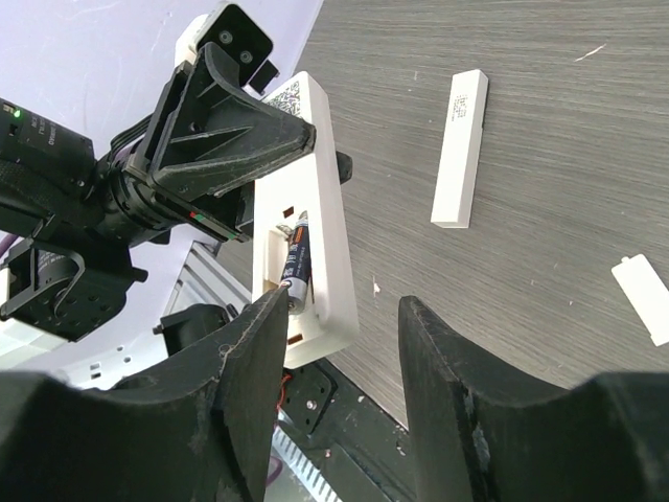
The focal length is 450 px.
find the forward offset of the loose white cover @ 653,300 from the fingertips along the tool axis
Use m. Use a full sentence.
The gripper's remaining advance to be level with the loose white cover @ 653,300 is 0.09 metres.
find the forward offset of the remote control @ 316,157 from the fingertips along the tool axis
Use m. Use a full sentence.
The gripper's remaining advance to be level with the remote control @ 316,157 is 0.07 metres.
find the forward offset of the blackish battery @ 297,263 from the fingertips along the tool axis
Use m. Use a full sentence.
The gripper's remaining advance to be level with the blackish battery @ 297,263 is 0.02 metres.
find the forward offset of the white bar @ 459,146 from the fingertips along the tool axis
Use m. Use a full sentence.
The gripper's remaining advance to be level with the white bar @ 459,146 is 0.26 metres.
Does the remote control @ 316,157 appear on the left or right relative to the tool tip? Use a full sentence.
With the gripper as reference, the remote control @ 316,157 sits to the left.
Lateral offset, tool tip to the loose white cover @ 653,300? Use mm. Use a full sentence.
The side-to-side move that centers the gripper on the loose white cover @ 653,300 is 215 millimetres to the right.
